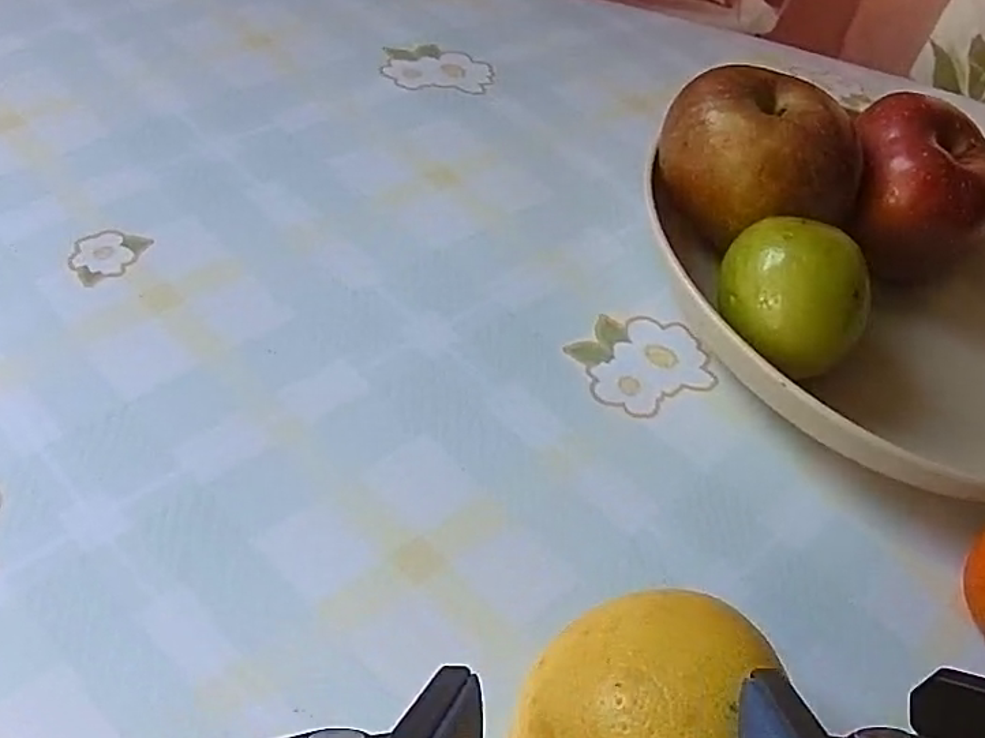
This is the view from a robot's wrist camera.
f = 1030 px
- Suppose the green apple gets nudged to the right in the picture; would it end up more centred?
A. yes B. no
- B. no
- Placing a thin print of this photo face down on a lightbox and looking down through the paper, which side would the green apple appear on: right or left?
A. right B. left
- B. left
